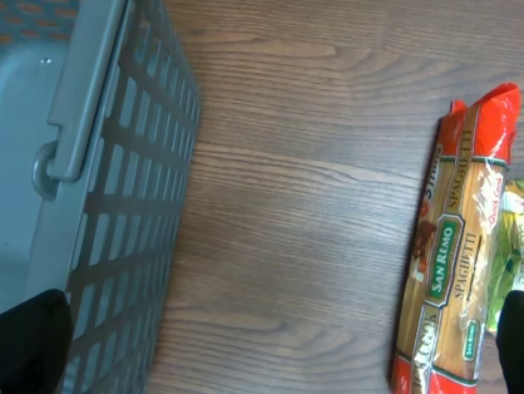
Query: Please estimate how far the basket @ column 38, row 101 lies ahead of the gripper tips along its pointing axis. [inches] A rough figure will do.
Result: Approx. 14 inches
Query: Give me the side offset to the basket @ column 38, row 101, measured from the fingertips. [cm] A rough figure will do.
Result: Left: 25 centimeters
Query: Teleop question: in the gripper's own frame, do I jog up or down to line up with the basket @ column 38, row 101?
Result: Down
